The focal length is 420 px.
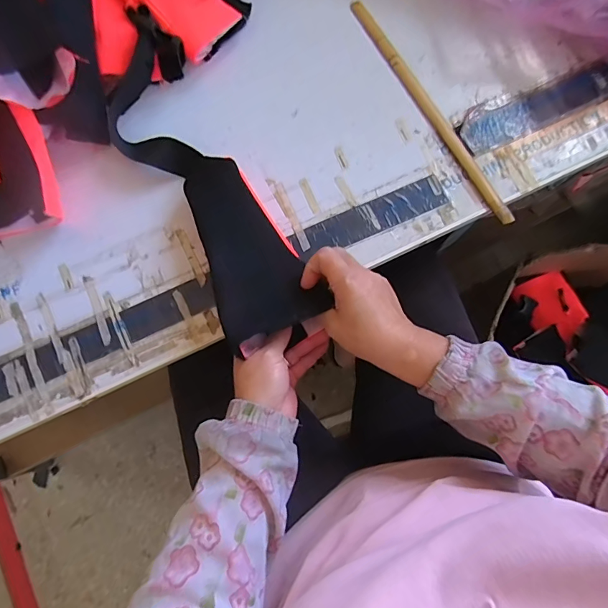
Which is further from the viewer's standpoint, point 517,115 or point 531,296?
point 531,296

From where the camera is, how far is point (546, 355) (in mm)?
804

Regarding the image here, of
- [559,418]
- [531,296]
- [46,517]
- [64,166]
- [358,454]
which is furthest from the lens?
[46,517]

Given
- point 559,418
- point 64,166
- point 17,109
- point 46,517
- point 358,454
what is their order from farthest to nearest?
point 46,517 → point 358,454 → point 64,166 → point 17,109 → point 559,418

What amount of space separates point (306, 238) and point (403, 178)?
0.445 feet

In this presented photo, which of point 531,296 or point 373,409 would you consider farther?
point 531,296

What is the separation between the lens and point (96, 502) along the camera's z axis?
1094 mm

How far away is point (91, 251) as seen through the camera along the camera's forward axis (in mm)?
474

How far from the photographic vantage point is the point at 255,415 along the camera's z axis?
369 millimetres

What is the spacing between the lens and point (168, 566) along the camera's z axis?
0.316 metres

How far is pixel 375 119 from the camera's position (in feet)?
1.661

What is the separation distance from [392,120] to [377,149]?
4.2cm

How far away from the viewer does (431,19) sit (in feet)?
1.716

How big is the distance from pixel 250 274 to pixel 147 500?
0.902 m

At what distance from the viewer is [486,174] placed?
0.488 metres

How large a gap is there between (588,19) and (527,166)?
165 mm

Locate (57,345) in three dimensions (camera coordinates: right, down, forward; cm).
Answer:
(-26.8, 4.5, 45.3)

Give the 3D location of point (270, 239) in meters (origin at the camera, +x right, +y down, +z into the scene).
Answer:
(-0.036, -0.069, 0.445)

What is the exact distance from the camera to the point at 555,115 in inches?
19.81

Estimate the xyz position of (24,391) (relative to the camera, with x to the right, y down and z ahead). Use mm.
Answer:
(-298, 94, 444)

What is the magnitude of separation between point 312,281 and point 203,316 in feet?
0.436

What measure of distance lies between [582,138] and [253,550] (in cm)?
56.8
